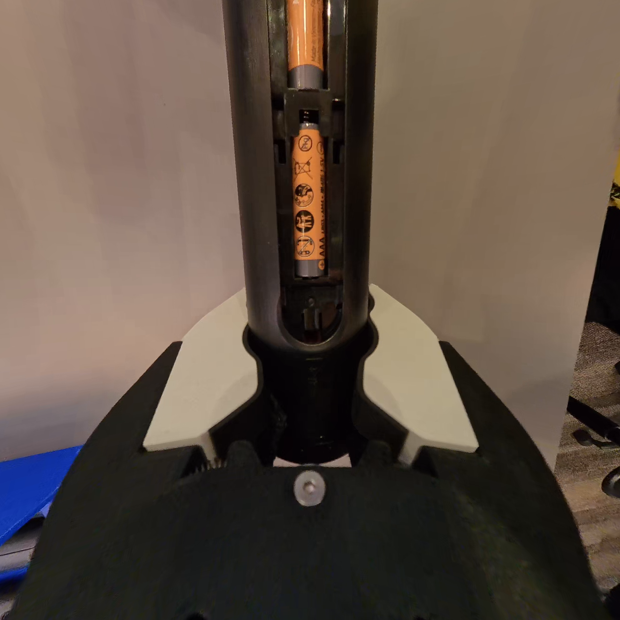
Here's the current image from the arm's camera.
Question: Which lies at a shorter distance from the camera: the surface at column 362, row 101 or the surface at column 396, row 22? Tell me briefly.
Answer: the surface at column 362, row 101

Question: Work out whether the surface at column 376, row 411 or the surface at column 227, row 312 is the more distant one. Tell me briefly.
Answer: The surface at column 227, row 312 sits farther back.

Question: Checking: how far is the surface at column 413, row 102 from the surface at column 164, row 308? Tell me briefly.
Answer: My estimate is 0.19m.

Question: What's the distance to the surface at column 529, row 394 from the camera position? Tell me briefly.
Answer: The depth is 0.21m.

